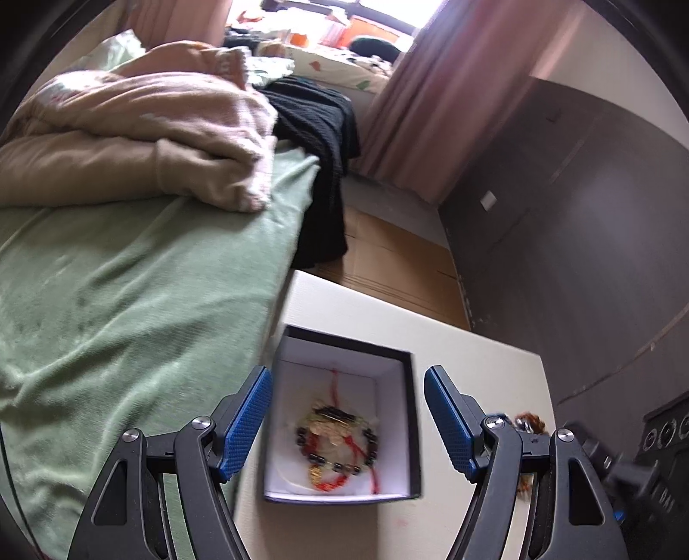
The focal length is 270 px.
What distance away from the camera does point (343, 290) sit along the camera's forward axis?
11.46 inches

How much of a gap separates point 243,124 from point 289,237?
19.5cm

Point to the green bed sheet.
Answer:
(107, 323)

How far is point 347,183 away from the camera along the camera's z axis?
137.6cm

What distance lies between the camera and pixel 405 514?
0.169m

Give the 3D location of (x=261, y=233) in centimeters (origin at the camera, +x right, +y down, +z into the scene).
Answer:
(-10.4, -8.1, 30.7)

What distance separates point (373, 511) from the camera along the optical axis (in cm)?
16.4

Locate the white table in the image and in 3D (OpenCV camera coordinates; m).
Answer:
(473,387), at (0.154, 0.106, 0.282)

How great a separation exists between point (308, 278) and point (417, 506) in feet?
0.829

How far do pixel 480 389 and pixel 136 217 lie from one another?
464mm

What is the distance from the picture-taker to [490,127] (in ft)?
3.564

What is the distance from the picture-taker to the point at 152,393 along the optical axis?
0.153 m

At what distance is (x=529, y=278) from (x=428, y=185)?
2.989ft

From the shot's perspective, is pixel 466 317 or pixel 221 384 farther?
pixel 466 317

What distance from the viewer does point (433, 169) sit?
1.356m

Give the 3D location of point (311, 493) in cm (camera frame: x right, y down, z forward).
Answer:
(-2.5, 14.1, 15.5)

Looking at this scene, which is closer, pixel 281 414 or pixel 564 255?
pixel 281 414

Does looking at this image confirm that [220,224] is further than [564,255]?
No

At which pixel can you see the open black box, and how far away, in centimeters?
(412,430), 16.8 centimeters

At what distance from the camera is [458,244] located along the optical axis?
1.312 m
